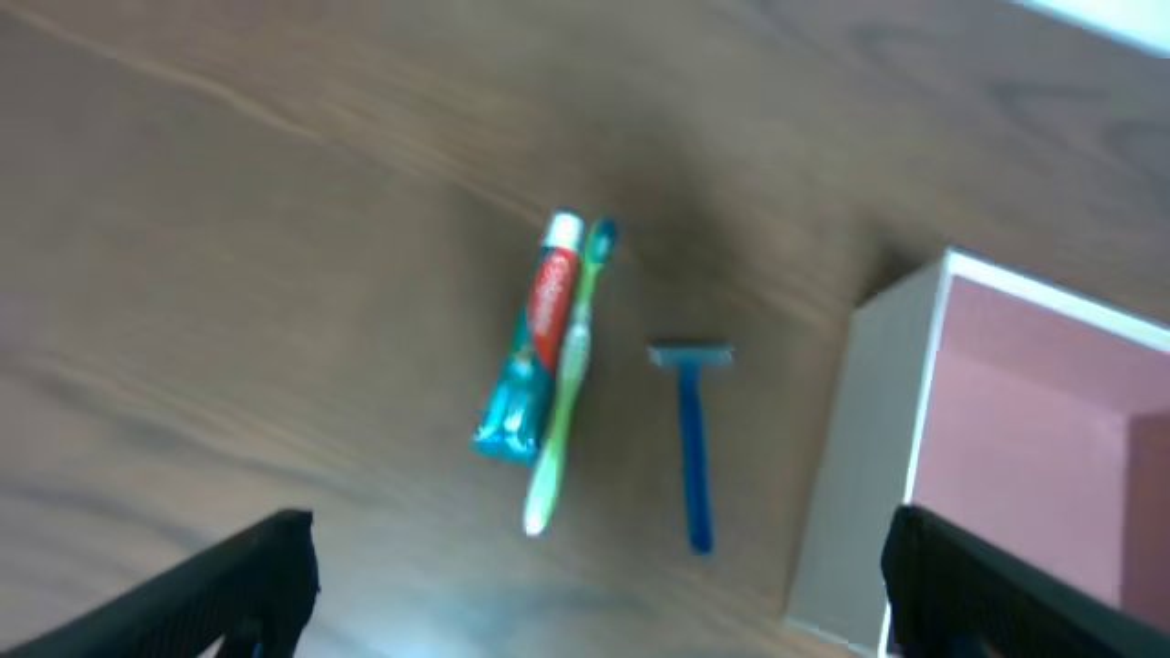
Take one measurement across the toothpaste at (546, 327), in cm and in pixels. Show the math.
Physical size ~ 14.3 cm
Endpoints: (501, 457), (582, 228)
Size in the image = sqrt((582 - 501)**2 + (457 - 228)**2) = 243 px
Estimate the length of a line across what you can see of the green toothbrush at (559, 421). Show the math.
Physical size ~ 19.0 cm
Endpoints: (533, 533), (606, 220)
Size in the image = sqrt((606 - 533)**2 + (533 - 220)**2) = 321 px
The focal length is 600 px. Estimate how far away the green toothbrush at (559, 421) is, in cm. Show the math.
Distance = focal length * physical size / size in the image = 600 * 19.0 / 321 = 35.5 cm
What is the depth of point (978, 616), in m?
0.068
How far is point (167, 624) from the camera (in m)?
0.068
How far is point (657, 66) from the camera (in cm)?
41.6
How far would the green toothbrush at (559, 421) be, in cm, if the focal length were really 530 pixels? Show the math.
Distance = focal length * physical size / size in the image = 530 * 19.0 / 321 = 31.4 cm
